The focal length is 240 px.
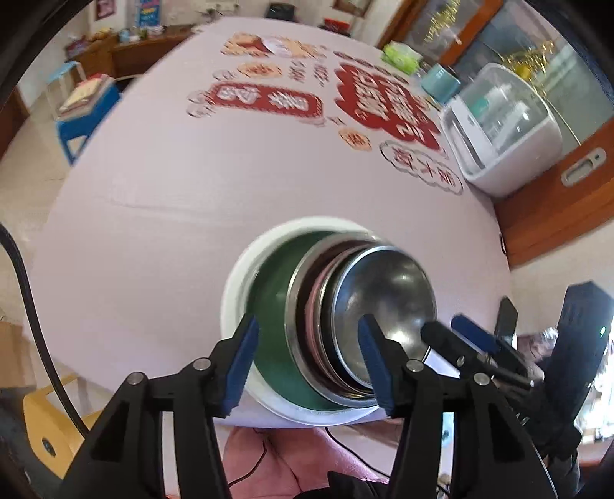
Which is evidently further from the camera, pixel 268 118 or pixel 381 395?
pixel 268 118

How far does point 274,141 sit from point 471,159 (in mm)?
438

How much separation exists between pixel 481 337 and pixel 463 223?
29.0 cm

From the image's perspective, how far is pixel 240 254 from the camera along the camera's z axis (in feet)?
0.80

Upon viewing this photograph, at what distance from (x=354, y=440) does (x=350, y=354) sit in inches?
35.93

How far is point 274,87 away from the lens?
1.179 ft

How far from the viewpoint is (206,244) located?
0.24m

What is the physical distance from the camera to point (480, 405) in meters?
0.05

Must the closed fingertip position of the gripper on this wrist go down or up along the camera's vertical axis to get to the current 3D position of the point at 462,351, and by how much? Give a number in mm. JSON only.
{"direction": "down", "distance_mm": 22}

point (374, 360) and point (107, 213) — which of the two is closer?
point (374, 360)

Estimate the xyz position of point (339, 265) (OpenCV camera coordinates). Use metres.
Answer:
(0.023, 0.003, 0.161)

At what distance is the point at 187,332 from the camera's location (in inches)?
8.01

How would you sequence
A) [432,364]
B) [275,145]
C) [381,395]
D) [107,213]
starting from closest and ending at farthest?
[381,395] → [107,213] → [432,364] → [275,145]

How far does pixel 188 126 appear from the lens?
280 mm

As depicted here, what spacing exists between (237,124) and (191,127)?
71 mm

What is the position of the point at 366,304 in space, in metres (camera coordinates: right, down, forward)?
(0.043, 0.031, 0.162)

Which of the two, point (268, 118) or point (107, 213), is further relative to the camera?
point (268, 118)

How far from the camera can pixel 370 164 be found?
1.140ft

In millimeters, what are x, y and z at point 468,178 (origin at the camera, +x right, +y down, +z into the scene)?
(372, -188, 423)

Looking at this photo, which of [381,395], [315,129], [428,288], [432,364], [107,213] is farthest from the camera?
[315,129]

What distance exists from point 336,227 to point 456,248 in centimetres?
24.1

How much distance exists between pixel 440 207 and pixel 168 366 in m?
0.46

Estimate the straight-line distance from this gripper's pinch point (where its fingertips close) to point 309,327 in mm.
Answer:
22

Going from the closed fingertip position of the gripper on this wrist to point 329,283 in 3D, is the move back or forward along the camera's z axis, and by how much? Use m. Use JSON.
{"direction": "forward", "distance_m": 0.024}

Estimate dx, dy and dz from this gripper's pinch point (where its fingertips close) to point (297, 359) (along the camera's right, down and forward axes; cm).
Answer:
(-0.6, 3.2, 2.0)

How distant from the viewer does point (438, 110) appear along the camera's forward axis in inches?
21.73

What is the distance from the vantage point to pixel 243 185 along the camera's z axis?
0.893 feet
